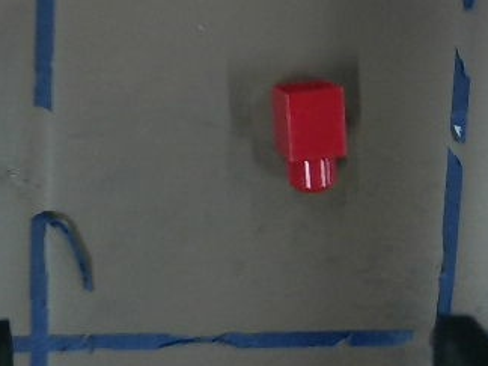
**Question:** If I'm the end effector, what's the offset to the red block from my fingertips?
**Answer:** Shift 6.2 cm to the right, 2.1 cm up and 20.9 cm forward.

